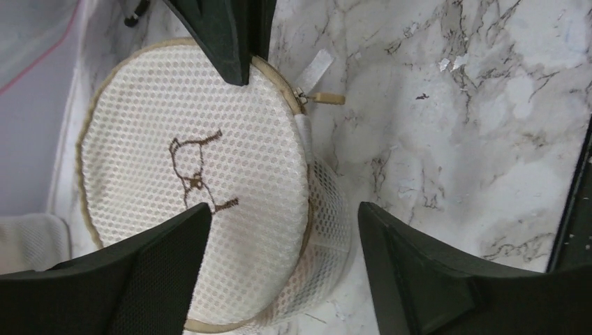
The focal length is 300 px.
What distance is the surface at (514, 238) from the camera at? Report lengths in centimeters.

Approximately 18.3 cm.

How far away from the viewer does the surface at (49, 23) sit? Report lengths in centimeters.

Approximately 53.2 cm.

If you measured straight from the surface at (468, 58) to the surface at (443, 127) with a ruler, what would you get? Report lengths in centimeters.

Approximately 4.8 cm.

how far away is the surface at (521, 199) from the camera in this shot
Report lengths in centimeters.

Approximately 18.2 cm.

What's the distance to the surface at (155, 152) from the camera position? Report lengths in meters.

Approximately 0.175 m.

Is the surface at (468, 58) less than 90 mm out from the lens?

No.

